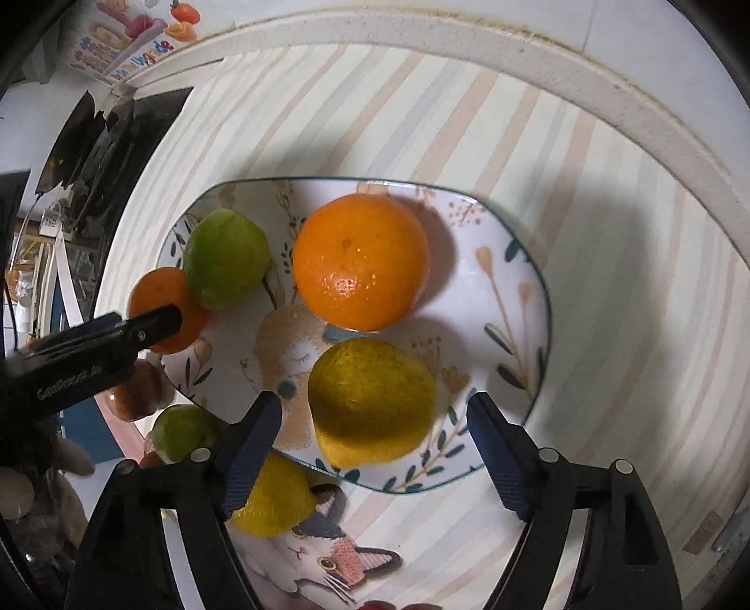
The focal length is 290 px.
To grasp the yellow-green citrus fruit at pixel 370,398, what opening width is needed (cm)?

~5.4 centimeters

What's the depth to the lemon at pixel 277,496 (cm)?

~13.2 centimeters

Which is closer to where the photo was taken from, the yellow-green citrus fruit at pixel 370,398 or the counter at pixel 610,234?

The yellow-green citrus fruit

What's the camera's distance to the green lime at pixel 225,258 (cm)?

~14.0 centimeters

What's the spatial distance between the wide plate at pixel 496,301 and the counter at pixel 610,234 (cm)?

~9.6 centimeters

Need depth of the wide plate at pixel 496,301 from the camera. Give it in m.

~0.136 meters

